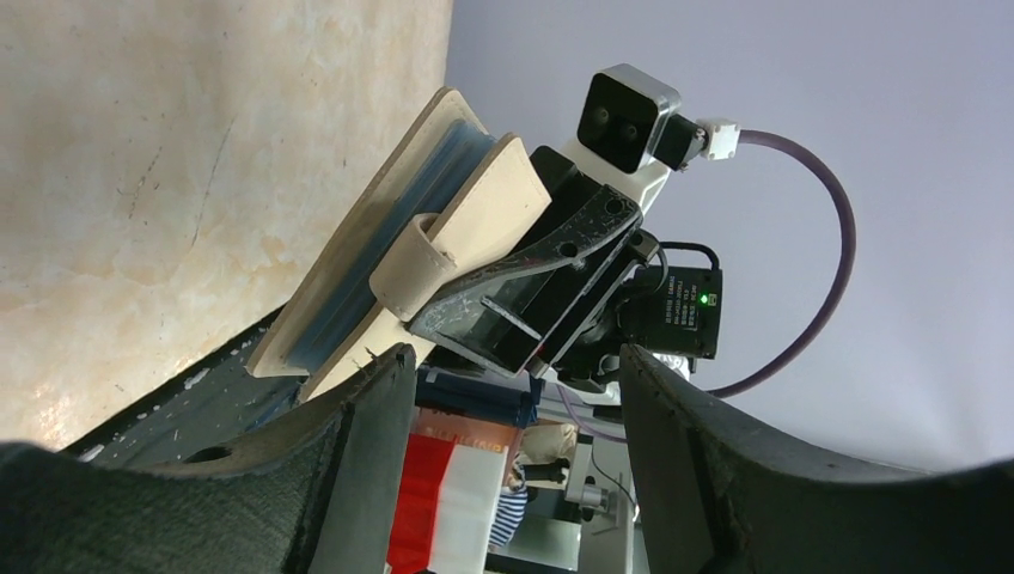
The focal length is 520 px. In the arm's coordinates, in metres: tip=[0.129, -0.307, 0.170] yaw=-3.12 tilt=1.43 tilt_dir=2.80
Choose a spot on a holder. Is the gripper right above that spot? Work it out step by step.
Holder: pixel (502, 196)
Where the gripper would land: (308, 322)
Offset right in the image ≈ 0.052 m
Offset up in the image ≈ -0.003 m
Image right, in the arm's axes = (cos(yaw), sin(yaw)) = (cos(-3.12), sin(-3.12)) = (-1.000, -0.022)
Image up, in the arm's axes = (-sin(yaw), cos(yaw)) = (0.022, -1.000)
Move = offset right * image right + offset up * image up = 0.052 * (-1.000, -0.022) + (-0.003) * (0.022, -1.000) = (-0.052, 0.002) m
Target = tip + move = (0.129, -0.307) + (-0.052, 0.002) = (0.077, -0.305) m
Distance to move = sqrt((-0.052)^2 + 0.002^2) = 0.052 m
Lined up (within 0.02 m)? 0.052 >= 0.02, so no
